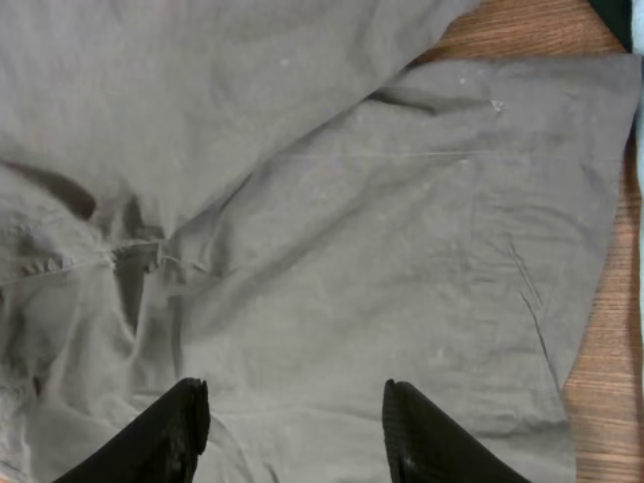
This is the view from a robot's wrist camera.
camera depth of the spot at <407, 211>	24 centimeters
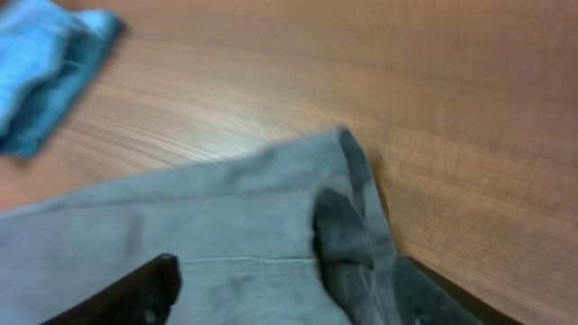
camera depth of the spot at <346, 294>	18 centimeters
